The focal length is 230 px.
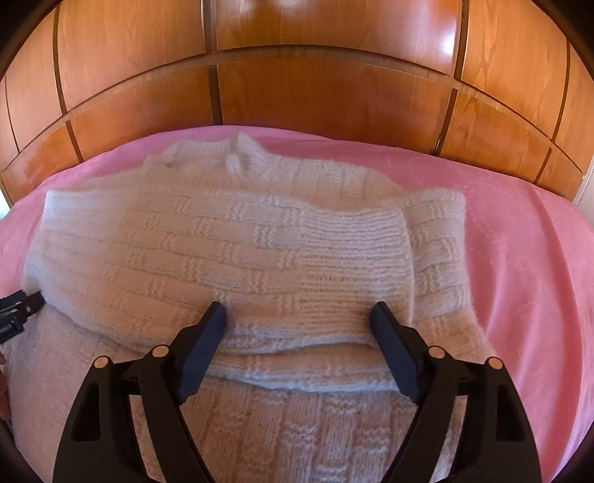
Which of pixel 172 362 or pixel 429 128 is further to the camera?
pixel 429 128

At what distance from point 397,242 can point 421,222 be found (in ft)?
0.092

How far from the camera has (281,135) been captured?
30.4cm

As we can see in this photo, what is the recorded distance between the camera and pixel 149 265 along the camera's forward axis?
0.389 ft

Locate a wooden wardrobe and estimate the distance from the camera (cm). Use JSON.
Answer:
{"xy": [327, 97], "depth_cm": 28.5}

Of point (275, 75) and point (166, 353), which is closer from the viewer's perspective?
point (166, 353)

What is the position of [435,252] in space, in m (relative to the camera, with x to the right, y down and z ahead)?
(0.089, 0.004, 0.127)

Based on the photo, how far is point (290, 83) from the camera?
0.269 metres

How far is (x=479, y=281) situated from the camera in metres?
0.152

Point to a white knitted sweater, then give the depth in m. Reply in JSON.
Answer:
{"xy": [238, 253], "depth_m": 0.130}

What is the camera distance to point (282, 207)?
0.486 feet

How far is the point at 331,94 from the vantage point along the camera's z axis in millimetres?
282

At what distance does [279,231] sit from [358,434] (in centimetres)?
12.1

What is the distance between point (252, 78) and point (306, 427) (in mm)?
380

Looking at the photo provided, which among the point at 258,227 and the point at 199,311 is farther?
the point at 258,227

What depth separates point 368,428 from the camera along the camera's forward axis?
77 millimetres

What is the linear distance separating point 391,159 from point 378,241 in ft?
0.606

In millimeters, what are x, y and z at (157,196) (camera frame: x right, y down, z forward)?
(-110, -40, 152)

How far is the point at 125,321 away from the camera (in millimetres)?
96
